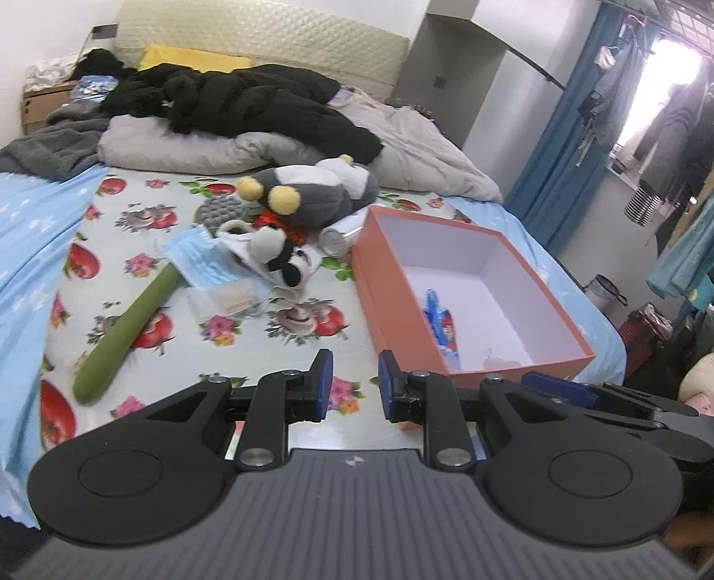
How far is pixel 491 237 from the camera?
0.656 meters

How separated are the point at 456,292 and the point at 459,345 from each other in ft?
0.485

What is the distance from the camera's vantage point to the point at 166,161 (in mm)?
645

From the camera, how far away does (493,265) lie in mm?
673

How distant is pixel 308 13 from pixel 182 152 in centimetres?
152.3

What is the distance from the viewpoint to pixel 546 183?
2.300m

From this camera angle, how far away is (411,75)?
1994 mm

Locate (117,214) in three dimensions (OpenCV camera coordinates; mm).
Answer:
(-446, -123, 498)

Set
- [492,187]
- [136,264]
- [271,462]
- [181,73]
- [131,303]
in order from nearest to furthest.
1. [271,462]
2. [131,303]
3. [136,264]
4. [181,73]
5. [492,187]

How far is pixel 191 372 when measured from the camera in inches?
13.88

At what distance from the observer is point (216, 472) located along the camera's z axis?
52 mm

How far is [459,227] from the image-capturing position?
627 millimetres

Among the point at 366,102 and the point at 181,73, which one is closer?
the point at 181,73

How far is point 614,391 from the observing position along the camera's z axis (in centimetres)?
16.5

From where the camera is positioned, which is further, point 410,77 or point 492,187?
point 410,77

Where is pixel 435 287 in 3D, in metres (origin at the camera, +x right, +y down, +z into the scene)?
(0.152, 0.014, 0.634)

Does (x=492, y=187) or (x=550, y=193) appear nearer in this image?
(x=492, y=187)

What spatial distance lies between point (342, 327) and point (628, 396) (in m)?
0.389

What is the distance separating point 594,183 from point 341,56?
197.8cm

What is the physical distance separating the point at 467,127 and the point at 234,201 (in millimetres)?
1951

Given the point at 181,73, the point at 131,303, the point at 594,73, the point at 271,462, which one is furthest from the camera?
the point at 594,73

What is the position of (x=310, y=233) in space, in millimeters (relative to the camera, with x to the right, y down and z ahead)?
(-90, -93, 648)

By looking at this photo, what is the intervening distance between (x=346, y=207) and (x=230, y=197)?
0.757 feet
